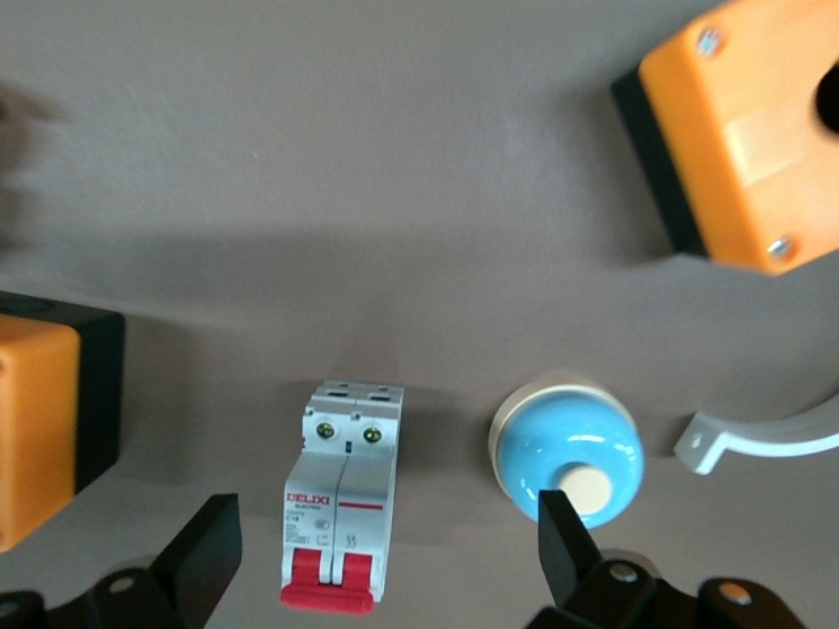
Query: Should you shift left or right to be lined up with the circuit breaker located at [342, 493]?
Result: Left
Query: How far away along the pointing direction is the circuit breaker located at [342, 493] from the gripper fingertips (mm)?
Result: 9 millimeters
